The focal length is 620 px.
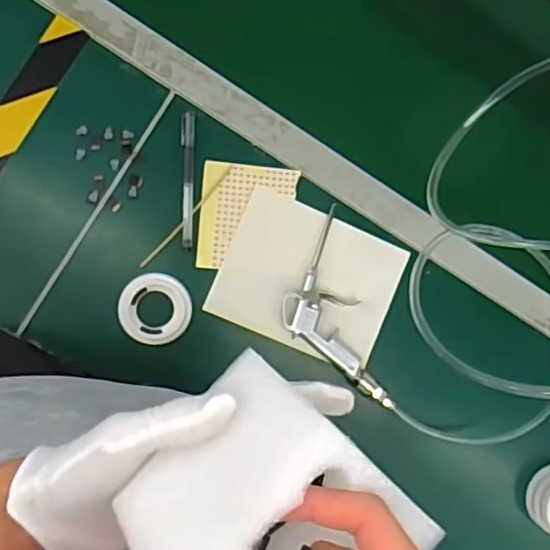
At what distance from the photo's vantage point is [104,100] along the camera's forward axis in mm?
637

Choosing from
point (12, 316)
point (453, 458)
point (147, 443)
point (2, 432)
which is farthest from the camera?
point (453, 458)

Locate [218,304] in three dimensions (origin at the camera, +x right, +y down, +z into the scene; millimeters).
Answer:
(-60, 31, 657)

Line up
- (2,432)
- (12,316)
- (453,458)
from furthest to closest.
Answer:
(453,458) > (12,316) > (2,432)

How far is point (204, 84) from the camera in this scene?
2.150ft

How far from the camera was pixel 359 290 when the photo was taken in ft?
2.227

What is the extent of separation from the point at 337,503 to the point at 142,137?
19.17 inches

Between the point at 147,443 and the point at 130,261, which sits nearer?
the point at 147,443

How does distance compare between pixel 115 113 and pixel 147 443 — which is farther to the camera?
pixel 115 113

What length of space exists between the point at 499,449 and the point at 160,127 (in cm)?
53.6

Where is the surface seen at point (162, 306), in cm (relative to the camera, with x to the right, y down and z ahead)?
(-11.7, 3.3, 64.4)

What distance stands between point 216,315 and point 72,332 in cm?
14.8

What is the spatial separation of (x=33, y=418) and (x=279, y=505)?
0.903 ft

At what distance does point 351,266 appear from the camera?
677 mm

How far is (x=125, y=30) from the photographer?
64.0 centimetres

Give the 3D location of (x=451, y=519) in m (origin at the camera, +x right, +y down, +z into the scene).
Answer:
(0.204, 0.283, 0.721)

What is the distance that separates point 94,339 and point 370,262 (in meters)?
0.304

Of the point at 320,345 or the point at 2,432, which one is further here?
the point at 320,345

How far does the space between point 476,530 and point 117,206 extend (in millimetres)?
550

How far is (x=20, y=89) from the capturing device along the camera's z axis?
24.84 inches

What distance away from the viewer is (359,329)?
2.232ft

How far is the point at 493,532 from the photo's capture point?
73.7 centimetres

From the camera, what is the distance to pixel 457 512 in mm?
721
